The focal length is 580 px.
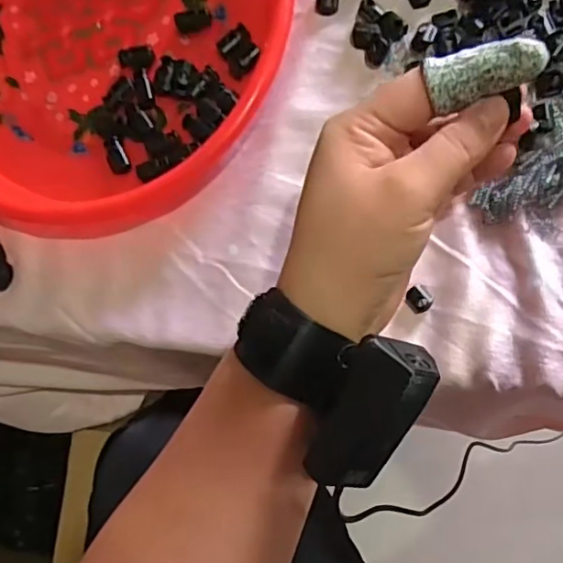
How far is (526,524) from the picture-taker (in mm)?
698

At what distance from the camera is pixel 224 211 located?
1.237 ft

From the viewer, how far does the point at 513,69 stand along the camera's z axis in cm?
23.8

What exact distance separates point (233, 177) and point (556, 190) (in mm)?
189

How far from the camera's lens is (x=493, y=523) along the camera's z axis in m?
0.706

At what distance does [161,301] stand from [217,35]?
163mm

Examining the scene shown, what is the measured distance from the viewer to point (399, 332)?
13.14 inches

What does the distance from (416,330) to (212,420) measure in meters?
0.134

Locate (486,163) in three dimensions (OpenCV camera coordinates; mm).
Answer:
(98, -52, 273)

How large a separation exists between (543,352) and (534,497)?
0.508 m

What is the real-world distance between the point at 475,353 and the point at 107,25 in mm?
304

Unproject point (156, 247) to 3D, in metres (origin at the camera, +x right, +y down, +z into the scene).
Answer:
(-0.070, -0.014, 0.387)

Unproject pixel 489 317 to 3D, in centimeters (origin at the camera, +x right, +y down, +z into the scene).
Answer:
(12.0, 2.2, 31.6)

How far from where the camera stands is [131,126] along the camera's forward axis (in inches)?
15.81

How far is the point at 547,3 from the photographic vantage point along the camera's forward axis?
1.129 ft

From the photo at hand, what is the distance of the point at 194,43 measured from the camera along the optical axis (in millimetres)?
400

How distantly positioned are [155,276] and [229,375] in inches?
5.47

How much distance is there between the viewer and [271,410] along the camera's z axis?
255mm
